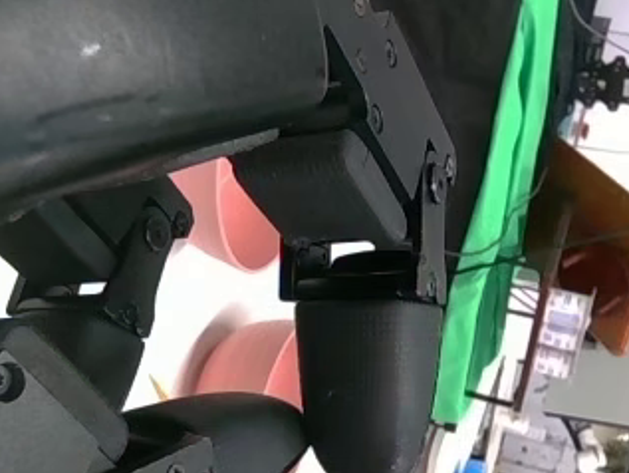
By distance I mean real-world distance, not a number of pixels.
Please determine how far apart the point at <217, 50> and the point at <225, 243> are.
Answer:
11.4 inches.
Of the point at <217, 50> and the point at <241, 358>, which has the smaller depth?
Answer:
The point at <217, 50>.
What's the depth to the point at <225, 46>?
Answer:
3.1 inches.
